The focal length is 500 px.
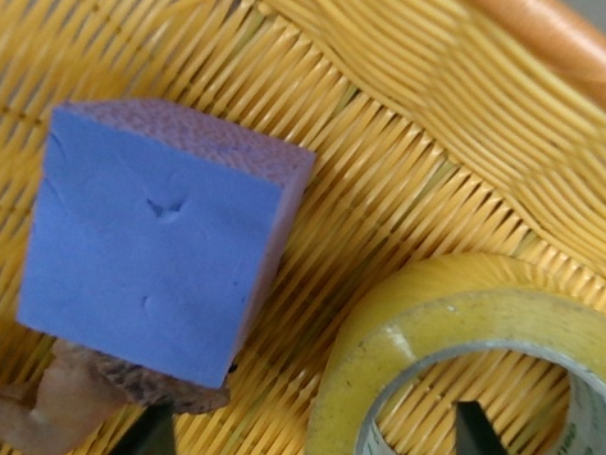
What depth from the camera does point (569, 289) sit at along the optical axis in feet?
0.544

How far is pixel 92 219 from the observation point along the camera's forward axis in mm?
128

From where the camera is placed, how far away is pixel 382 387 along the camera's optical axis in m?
0.136

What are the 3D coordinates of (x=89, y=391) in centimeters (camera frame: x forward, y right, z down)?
(17.8, -7.4, 5.7)

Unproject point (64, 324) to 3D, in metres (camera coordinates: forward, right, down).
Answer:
(0.136, -0.062, 0.026)

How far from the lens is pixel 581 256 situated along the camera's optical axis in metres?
0.161

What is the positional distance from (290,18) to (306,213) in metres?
0.065

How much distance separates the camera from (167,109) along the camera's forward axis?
0.157 metres

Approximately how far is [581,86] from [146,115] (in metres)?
0.110

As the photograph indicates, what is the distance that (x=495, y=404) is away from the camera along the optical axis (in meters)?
0.179

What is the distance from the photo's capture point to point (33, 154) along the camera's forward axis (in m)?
0.181

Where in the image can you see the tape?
[500,345]

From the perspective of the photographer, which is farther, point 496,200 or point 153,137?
point 496,200

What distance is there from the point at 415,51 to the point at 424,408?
0.420ft

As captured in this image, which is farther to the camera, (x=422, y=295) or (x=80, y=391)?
(x=80, y=391)

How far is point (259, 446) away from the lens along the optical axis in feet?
0.645

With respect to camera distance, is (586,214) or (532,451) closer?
(586,214)

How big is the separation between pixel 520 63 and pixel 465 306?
62mm
